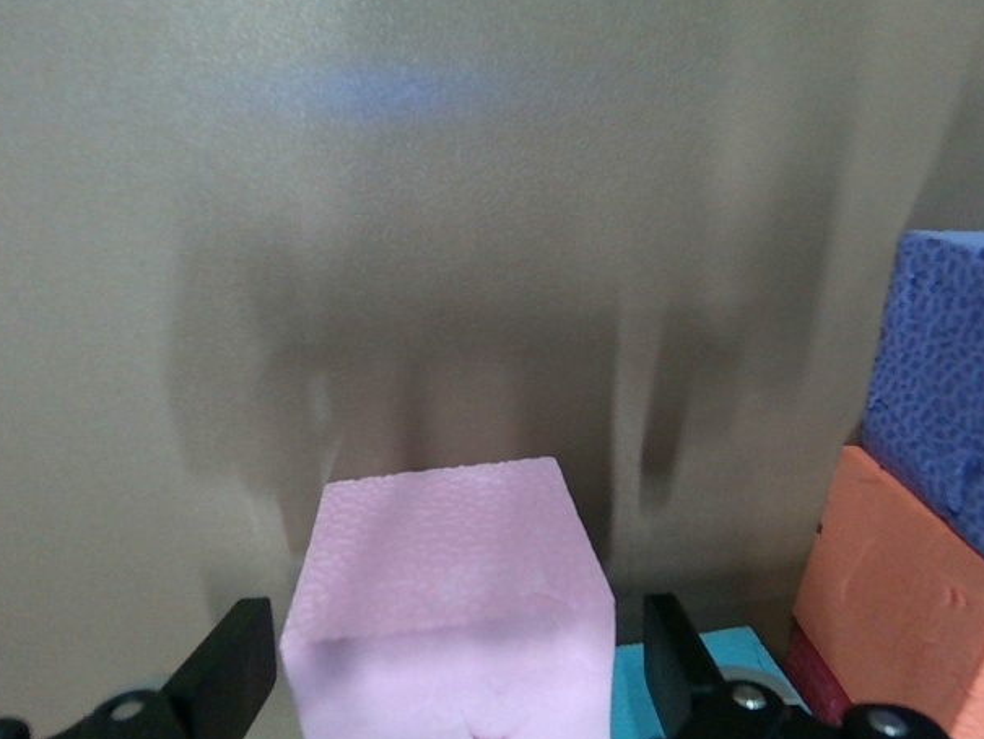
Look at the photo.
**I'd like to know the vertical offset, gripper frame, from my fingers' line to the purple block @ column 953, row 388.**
0.059 metres up relative to the gripper axis.

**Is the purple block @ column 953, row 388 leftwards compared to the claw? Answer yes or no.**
no

